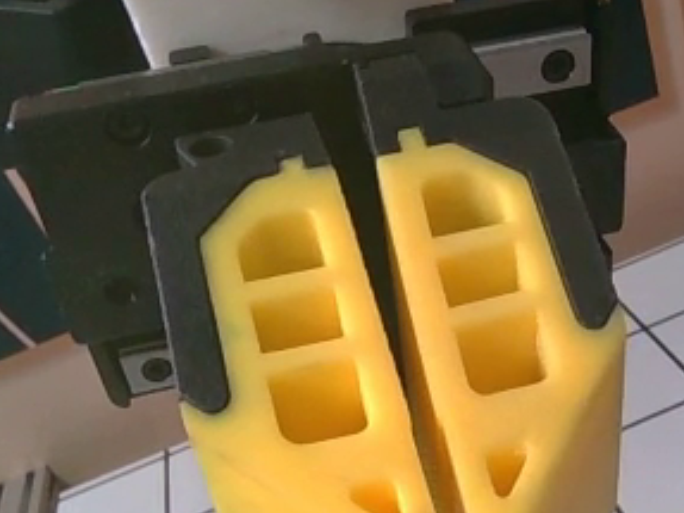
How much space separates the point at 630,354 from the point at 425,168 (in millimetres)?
612

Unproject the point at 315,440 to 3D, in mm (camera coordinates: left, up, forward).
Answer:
(3, -23, 117)

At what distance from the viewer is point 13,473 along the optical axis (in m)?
0.861

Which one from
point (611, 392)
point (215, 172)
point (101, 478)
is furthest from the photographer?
point (101, 478)

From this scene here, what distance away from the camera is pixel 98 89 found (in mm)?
150

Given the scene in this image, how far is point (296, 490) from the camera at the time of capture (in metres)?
0.104

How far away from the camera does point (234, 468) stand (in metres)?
0.107

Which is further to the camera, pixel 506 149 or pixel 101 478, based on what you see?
pixel 101 478

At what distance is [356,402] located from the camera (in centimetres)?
11.5

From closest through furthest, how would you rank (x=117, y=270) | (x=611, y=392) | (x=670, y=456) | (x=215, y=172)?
(x=611, y=392) < (x=215, y=172) < (x=117, y=270) < (x=670, y=456)

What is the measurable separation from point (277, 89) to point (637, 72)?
0.734 metres

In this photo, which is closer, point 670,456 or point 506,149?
point 506,149

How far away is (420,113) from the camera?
0.451 feet

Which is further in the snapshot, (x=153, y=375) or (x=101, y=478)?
(x=101, y=478)

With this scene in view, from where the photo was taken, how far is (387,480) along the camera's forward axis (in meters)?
0.103

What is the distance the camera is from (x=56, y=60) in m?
0.223

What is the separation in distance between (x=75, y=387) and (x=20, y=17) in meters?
0.660

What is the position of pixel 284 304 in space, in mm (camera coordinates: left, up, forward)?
(7, -6, 120)

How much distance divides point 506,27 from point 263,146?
2.14 inches

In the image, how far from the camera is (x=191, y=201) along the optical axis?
131mm

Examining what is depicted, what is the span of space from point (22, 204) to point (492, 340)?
71.1cm

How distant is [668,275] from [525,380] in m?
0.700

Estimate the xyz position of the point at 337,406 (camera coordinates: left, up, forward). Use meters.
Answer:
(0.000, -0.019, 0.116)
